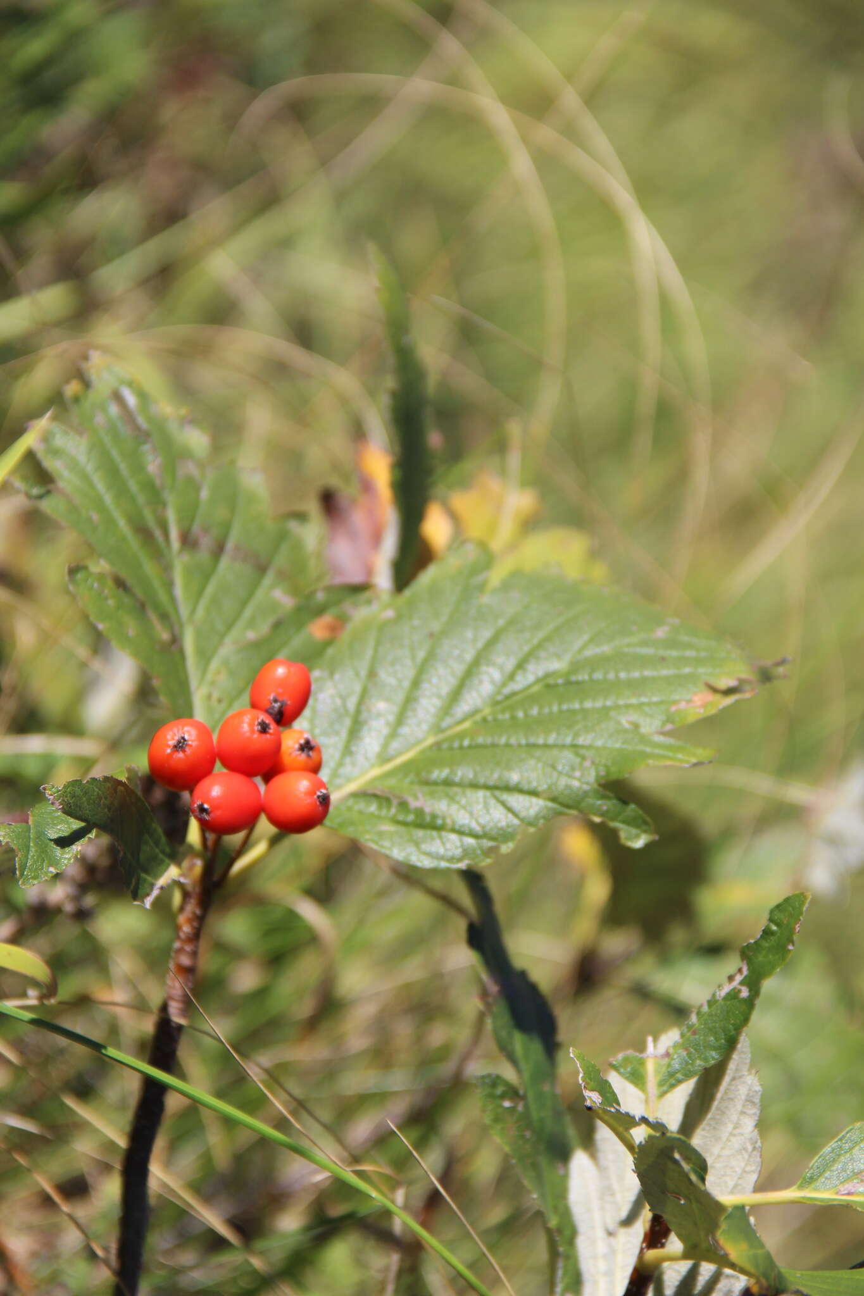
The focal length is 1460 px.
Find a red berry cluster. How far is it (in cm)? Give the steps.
Location: (249, 759)
Opposite edges: (166, 787), (309, 734)
Size in the image = √((309 − 166)² + (787 − 734)²) = 153 px
Physical size ≈ 2.3 cm
Depth = focal length × physical size ÷ size in the image = 1460 × 2.3 ÷ 153 = 21.9 cm
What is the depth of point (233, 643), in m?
0.254
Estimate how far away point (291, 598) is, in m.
0.263
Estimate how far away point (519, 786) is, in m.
0.237
